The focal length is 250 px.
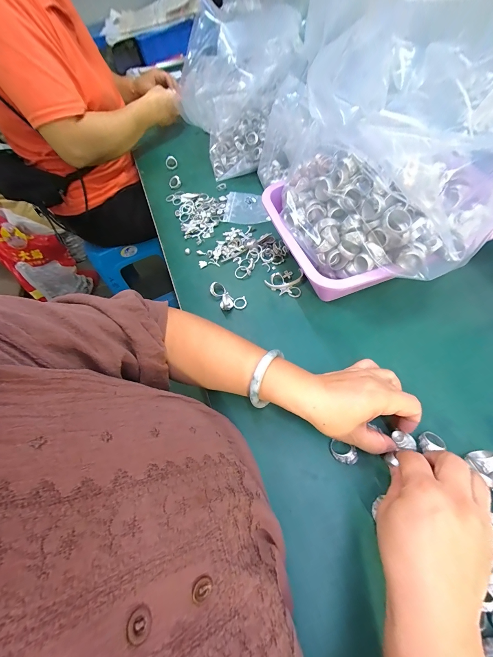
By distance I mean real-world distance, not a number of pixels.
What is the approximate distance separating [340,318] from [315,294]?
0.05 m

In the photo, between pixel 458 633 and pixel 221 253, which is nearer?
pixel 458 633

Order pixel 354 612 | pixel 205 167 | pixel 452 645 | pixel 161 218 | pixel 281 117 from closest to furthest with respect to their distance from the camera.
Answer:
pixel 452 645 → pixel 354 612 → pixel 281 117 → pixel 161 218 → pixel 205 167

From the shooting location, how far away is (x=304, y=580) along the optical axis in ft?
0.81

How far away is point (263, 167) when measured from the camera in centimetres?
51.7

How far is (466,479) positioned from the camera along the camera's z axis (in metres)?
0.20

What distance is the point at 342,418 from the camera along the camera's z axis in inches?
9.46

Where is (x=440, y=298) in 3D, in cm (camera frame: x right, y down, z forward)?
(28.8, -4.4, 37.8)

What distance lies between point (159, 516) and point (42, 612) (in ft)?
0.19

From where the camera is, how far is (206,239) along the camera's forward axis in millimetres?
466

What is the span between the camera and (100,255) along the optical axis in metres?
0.86

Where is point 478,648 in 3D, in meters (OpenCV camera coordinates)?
(0.143, 0.198, 0.158)

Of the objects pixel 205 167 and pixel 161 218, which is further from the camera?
pixel 205 167

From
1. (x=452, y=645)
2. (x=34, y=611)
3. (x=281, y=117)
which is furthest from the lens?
(x=281, y=117)

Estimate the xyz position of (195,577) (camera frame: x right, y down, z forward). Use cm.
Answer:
(-3.0, 14.8, 15.2)

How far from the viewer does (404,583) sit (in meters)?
0.17

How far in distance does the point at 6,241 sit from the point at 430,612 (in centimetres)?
160.4

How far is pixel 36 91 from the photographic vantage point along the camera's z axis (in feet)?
1.43

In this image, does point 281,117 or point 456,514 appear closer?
point 456,514

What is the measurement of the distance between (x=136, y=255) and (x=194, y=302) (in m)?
0.61

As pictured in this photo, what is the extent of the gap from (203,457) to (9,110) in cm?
74.0

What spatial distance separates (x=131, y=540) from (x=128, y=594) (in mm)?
23

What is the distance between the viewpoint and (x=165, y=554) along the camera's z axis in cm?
14.9
